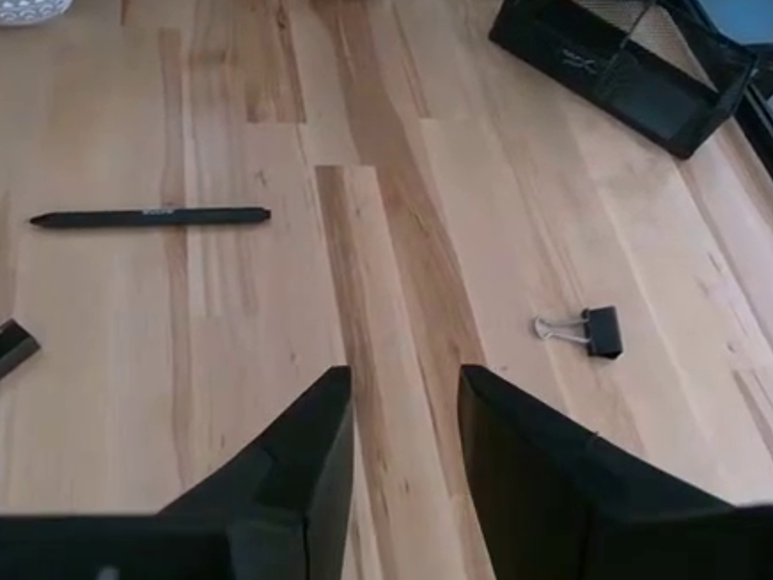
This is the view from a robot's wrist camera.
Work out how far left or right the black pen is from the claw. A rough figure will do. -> 133 millimeters left.
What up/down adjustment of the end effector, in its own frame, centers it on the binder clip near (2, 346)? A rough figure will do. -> 74 millimeters down.
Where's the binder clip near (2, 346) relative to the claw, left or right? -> Left.
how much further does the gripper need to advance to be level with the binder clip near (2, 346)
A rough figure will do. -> 164 millimeters.
